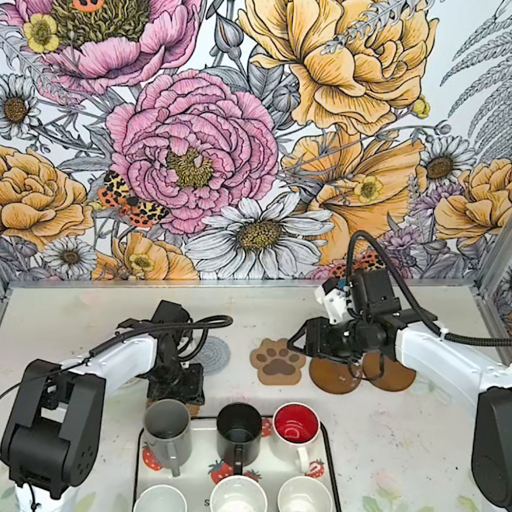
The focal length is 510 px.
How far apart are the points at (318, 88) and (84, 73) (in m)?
0.423
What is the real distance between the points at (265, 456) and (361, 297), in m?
0.352
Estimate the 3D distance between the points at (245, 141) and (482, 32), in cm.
44.1
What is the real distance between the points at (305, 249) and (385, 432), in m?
0.465
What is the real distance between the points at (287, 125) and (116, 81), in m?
0.327
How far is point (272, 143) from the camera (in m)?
1.016
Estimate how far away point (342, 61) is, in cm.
89.9
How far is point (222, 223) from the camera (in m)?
1.161
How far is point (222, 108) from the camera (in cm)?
96.6
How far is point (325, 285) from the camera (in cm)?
92.6
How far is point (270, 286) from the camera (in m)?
1.309
